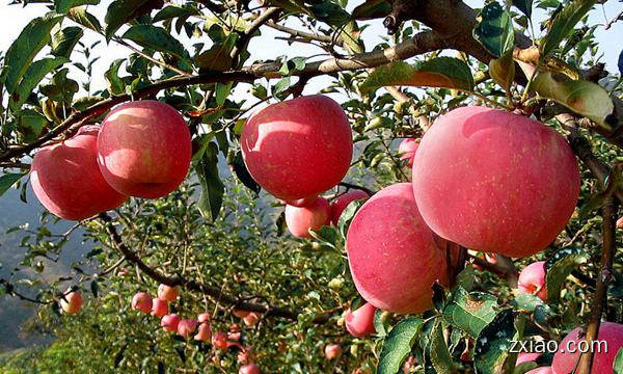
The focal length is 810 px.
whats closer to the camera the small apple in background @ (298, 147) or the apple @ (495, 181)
The apple.

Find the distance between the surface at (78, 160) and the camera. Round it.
~65 centimeters.

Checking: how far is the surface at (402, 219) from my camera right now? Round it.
~55 centimeters.

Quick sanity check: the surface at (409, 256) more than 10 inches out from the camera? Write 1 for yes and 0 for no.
1

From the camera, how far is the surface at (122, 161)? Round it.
~61 centimeters.

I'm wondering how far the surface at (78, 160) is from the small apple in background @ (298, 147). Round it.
~19 centimeters.

